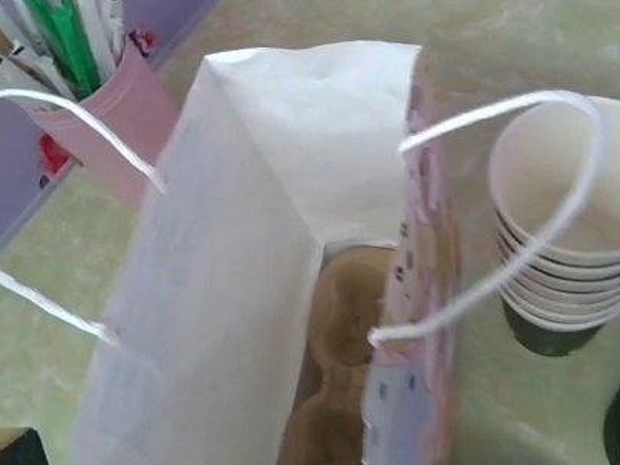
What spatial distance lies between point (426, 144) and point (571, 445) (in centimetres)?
27.6

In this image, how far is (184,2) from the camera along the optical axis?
793 mm

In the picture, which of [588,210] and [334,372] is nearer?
[588,210]

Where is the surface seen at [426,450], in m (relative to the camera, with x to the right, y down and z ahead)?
(0.049, 0.092, 0.251)

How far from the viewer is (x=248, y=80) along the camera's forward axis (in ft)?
1.015

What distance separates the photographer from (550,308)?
325mm

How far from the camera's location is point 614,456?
37.5 centimetres

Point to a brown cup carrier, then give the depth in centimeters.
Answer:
[340, 462], 43.1 centimeters

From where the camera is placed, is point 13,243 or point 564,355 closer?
point 564,355

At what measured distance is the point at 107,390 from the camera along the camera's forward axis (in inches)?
9.33

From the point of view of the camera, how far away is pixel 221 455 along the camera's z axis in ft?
1.079

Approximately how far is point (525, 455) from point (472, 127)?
292 millimetres

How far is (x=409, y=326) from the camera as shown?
0.696 feet

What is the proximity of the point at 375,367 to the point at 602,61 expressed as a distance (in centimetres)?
48.3

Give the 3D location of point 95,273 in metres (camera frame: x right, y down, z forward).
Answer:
(-0.211, 0.040, 0.595)

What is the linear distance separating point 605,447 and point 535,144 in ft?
0.765

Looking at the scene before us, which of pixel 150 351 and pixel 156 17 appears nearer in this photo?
pixel 150 351

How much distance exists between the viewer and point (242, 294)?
1.172 ft
